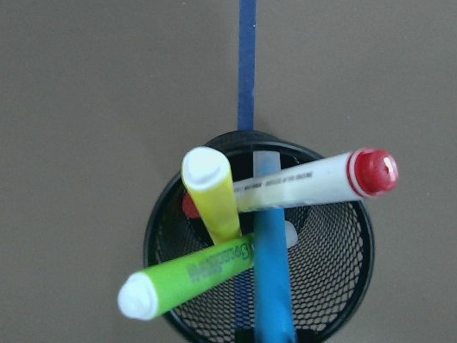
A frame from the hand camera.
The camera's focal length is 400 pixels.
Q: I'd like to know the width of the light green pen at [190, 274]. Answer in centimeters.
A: 1.4 cm
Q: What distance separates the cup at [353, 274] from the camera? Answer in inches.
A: 6.9 in
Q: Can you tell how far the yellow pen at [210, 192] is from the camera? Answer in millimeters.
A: 130 mm
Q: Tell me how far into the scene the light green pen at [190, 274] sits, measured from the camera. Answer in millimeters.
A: 140 mm
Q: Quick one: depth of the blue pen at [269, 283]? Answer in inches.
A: 6.1 in
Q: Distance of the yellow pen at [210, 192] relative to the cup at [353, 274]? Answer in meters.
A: 0.086 m
